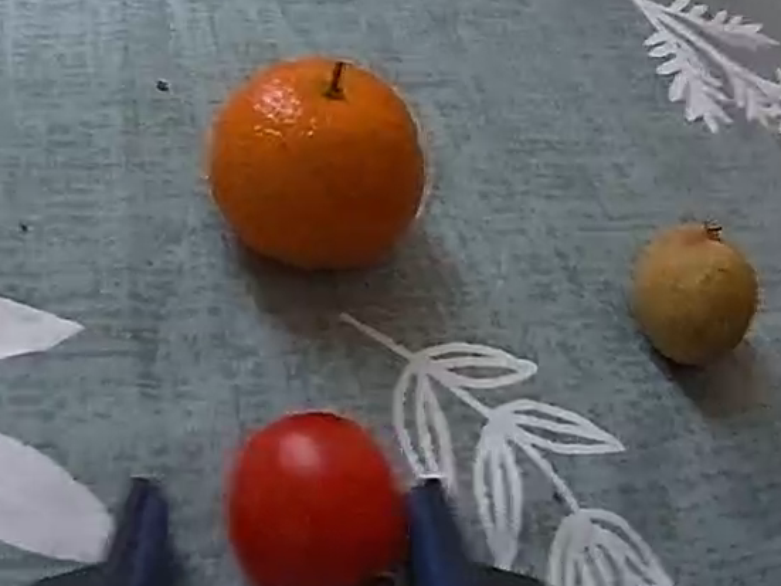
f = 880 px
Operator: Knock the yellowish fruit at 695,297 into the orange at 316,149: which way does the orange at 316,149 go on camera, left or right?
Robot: left
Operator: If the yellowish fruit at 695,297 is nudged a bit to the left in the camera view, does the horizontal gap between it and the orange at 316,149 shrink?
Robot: yes
